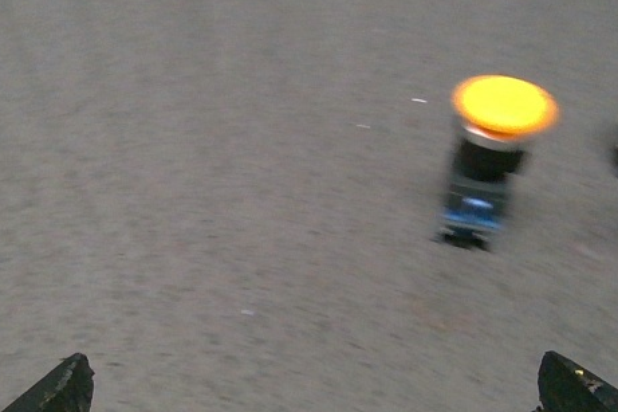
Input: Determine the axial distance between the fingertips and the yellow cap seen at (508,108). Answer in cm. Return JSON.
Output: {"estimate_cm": 15.3}
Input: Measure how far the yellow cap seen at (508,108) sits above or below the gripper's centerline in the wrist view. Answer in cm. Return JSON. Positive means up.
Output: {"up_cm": 0.7}
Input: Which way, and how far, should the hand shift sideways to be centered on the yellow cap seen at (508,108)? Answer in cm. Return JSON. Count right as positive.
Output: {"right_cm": 10.1}
